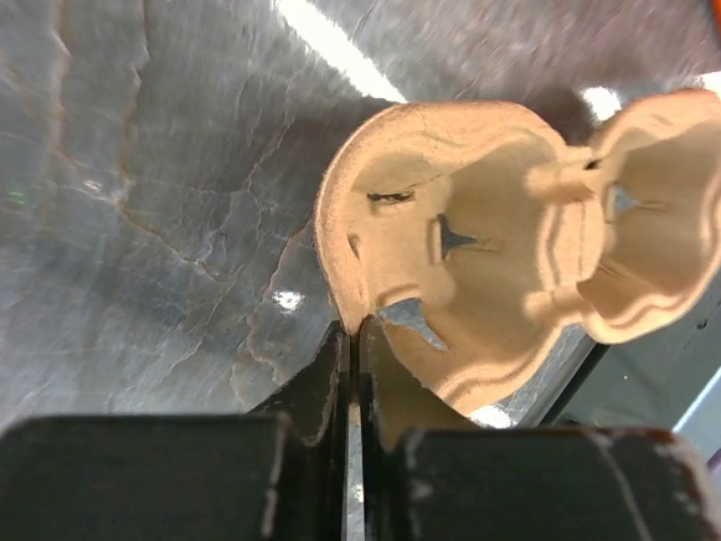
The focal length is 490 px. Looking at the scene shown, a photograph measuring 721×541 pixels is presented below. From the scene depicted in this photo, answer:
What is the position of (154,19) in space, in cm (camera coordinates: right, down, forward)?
(-6.4, -7.8, 15.0)

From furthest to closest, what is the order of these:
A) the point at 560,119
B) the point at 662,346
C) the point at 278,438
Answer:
the point at 662,346 → the point at 560,119 → the point at 278,438

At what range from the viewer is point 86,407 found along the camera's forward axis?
18.1 cm

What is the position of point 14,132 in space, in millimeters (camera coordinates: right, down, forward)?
(-105, -42, 146)

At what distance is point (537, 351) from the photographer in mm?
176

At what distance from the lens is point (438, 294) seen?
0.201 metres

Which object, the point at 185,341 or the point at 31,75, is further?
the point at 185,341

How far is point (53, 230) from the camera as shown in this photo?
0.158 m

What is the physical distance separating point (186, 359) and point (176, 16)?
0.399 feet

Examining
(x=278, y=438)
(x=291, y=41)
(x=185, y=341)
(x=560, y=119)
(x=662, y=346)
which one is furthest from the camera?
(x=662, y=346)

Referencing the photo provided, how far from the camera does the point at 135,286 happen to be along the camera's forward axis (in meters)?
0.174

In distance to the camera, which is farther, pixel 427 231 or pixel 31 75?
pixel 427 231

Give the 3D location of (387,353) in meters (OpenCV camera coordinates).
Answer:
(0.006, 0.019, 0.112)

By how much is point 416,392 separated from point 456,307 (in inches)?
4.49

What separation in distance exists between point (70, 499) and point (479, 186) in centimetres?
17.0

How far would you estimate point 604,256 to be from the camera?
231 mm

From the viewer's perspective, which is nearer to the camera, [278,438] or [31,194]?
[278,438]

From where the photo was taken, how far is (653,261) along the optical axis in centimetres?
21.4

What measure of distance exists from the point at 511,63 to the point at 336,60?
79 mm

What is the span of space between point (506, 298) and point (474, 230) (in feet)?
0.095

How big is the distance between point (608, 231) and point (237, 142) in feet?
0.570

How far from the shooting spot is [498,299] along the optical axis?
0.187 m

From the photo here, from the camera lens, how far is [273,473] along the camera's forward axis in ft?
0.112
